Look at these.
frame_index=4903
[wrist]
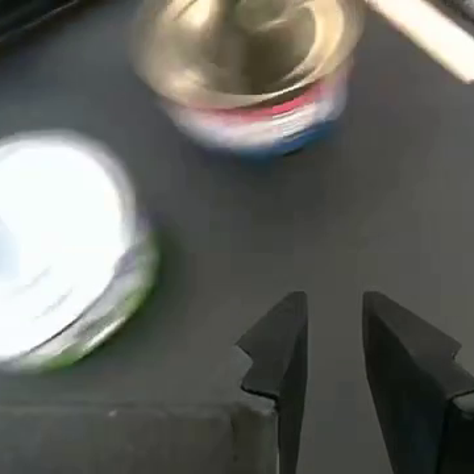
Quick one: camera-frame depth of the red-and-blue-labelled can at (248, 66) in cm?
15.3 centimeters
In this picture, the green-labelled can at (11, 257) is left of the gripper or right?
left
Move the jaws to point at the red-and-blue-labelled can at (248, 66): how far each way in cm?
left by 2.8 centimeters, then up by 6.2 centimeters
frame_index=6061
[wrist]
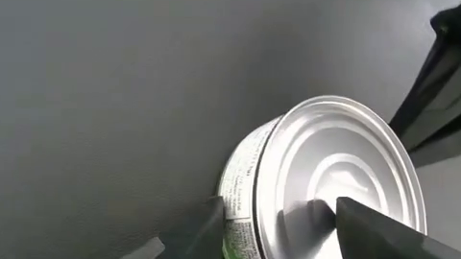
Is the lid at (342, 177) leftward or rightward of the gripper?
right
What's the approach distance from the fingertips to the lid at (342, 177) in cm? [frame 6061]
0.9 centimeters
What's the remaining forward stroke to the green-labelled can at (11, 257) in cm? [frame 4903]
4.1 centimeters
